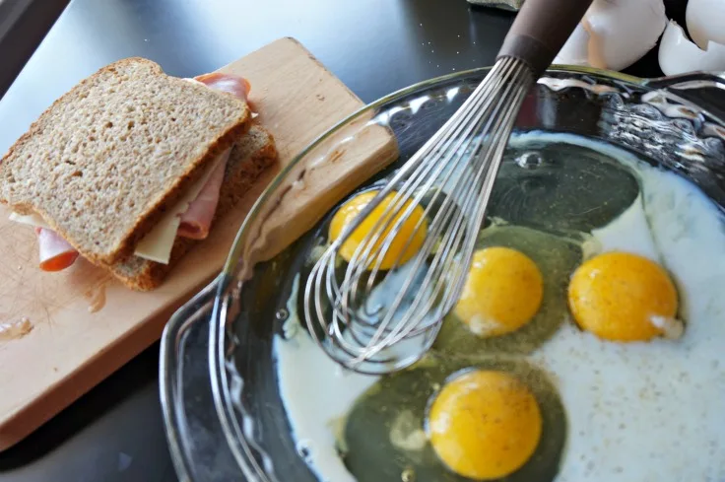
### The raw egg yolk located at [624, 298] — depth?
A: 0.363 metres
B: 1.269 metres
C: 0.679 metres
A

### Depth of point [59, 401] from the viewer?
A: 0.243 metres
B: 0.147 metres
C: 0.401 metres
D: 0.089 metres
C

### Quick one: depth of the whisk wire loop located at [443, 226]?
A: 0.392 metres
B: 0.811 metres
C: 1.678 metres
A

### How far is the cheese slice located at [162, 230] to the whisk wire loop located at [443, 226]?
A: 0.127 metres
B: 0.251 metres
A

